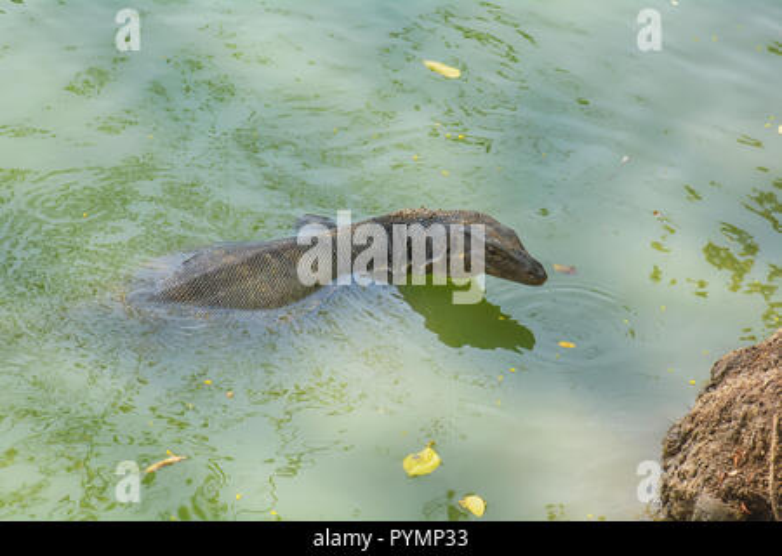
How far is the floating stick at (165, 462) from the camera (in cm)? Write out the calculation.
Endpoints: (144, 472), (185, 456)
Physical size ~ 23.9 cm
Size in the image = sqrt((185 - 144)**2 + (472 - 456)**2) = 44 px
Focal length ~ 900 px
Distance from the camera = focal length * physical size / size in the image = 900 * 23.9 / 44 = 488.9 cm
